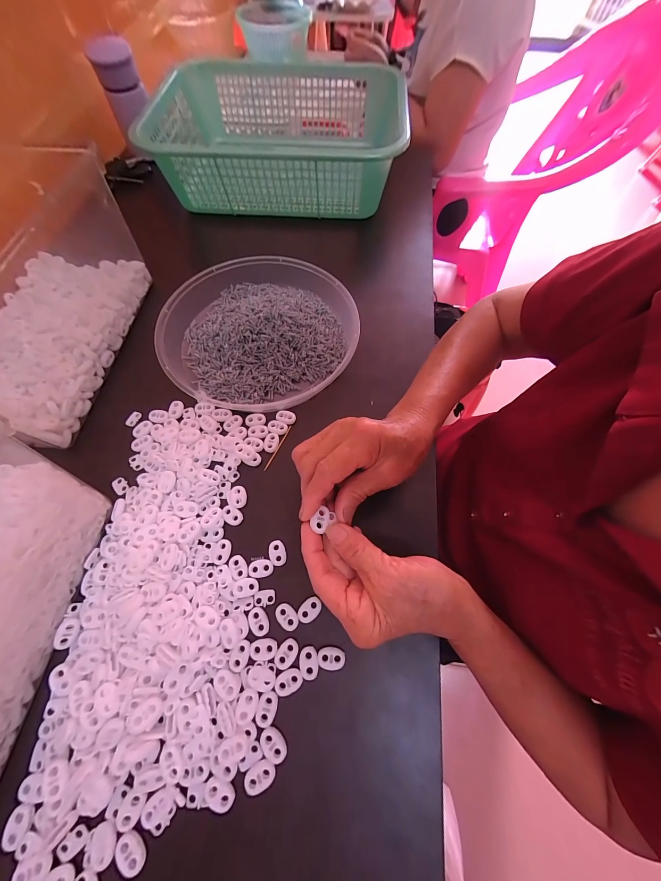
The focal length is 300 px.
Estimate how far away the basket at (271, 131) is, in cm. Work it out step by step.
Opposite edges: (130, 131), (410, 141)
Physical size ≈ 46.2 cm
Apparent size = √((410 − 130)² + (141 − 131)²) = 280 px
Distance from the camera = focal length × physical size ÷ apparent size = 300 × 46.2 ÷ 280 = 49.5 cm
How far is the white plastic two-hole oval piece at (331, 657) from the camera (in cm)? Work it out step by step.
Opposite edges: (317, 658), (345, 658)
Physical size ≈ 2.3 cm
Apparent size = 345 − 317 = 28 px
Distance from the camera = focal length × physical size ÷ apparent size = 300 × 2.3 ÷ 28 = 24.6 cm
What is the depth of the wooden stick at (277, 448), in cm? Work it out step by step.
Opposite edges: (292, 424), (264, 471)
Physical size ≈ 5.9 cm
Apparent size = √((292 − 264)² + (471 − 424)²) = 55 px
Distance from the camera = focal length × physical size ÷ apparent size = 300 × 5.9 ÷ 55 = 32.2 cm
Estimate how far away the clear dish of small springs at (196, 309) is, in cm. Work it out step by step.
Opposite edges: (154, 332), (360, 332)
Physical size ≈ 25.4 cm
Apparent size = 360 − 154 = 206 px
Distance from the camera = focal length × physical size ÷ apparent size = 300 × 25.4 ÷ 206 = 37.0 cm
